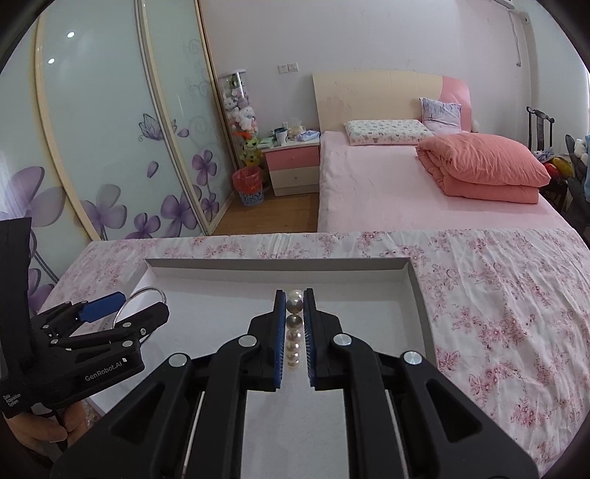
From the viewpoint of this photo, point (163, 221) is 1.2 metres away.
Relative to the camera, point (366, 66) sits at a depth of 1.5 metres.
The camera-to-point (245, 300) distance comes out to 0.2 metres.
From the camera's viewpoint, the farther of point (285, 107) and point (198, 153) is point (285, 107).
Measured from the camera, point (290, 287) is 0.2 metres away.
